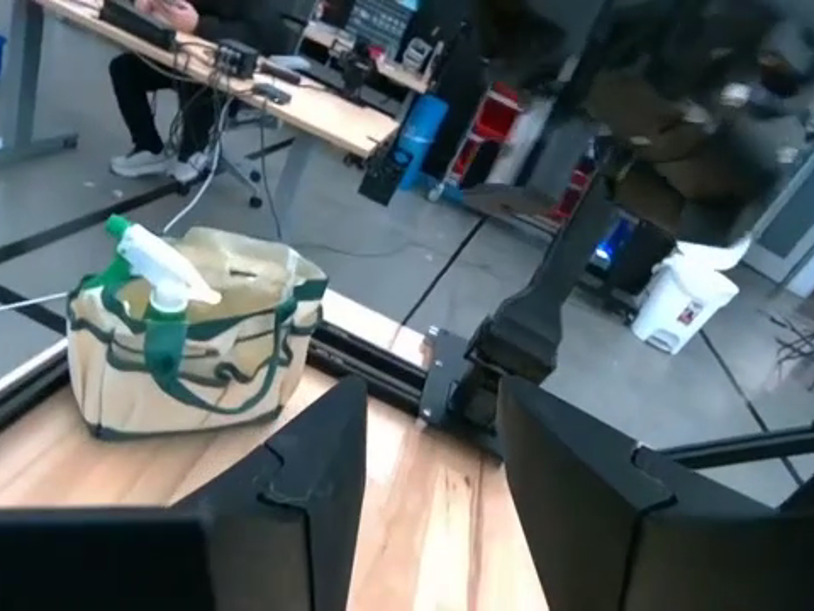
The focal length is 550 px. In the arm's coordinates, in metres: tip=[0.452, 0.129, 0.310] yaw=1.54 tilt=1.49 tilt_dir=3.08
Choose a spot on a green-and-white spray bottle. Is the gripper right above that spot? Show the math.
Green-and-white spray bottle: at (150, 272)
Going straight down, the gripper lands: below the picture
Gap right in the picture ~ -0.140 m
Gap up in the picture ~ 0.281 m
Picture right, in the arm's axes = (cos(yaw), sin(yaw)) = (cos(1.54), sin(1.54)) = (0.031, 1.000)
Picture up, in the arm's axes = (-sin(yaw), cos(yaw)) = (-1.000, 0.031)
Move = gap right * picture right + gap up * picture up = -0.140 * (0.031, 1.000) + 0.281 * (-1.000, 0.031) = (-0.285, -0.131) m
Target = tip + move = (0.452, 0.129) + (-0.285, -0.131) = (0.167, -0.002) m
Distance to move = sqrt((-0.285)**2 + (-0.131)**2) = 0.314 m
Lined up (within 0.02 m)? 0.314 >= 0.02, so no
